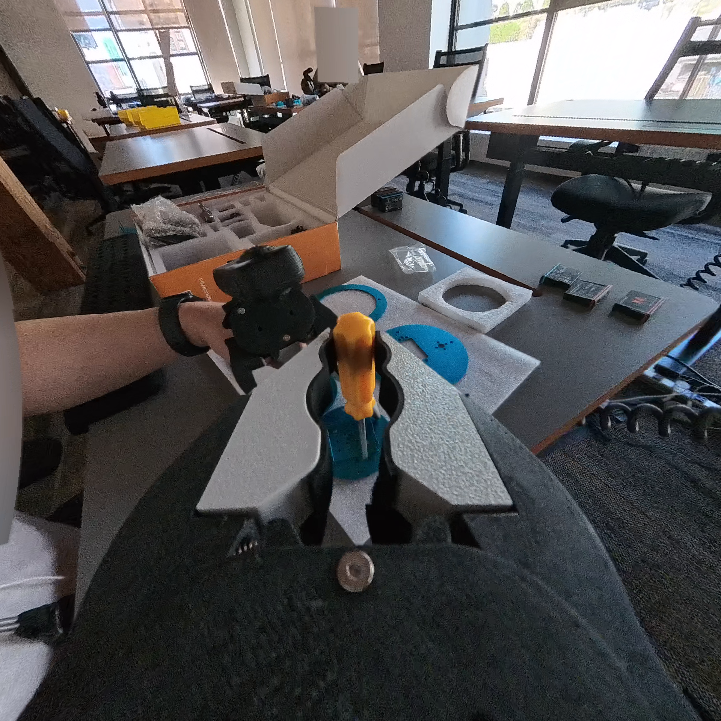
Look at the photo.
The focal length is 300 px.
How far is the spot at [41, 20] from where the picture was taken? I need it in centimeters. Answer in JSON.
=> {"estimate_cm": 451.6}
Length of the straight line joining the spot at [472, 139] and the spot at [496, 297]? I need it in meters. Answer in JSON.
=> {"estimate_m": 4.012}
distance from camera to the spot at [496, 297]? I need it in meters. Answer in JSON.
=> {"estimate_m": 0.451}
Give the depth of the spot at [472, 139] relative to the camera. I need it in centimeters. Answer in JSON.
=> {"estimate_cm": 345.7}
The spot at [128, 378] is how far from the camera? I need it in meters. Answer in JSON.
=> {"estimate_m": 0.326}
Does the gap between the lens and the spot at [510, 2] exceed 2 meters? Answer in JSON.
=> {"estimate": true}
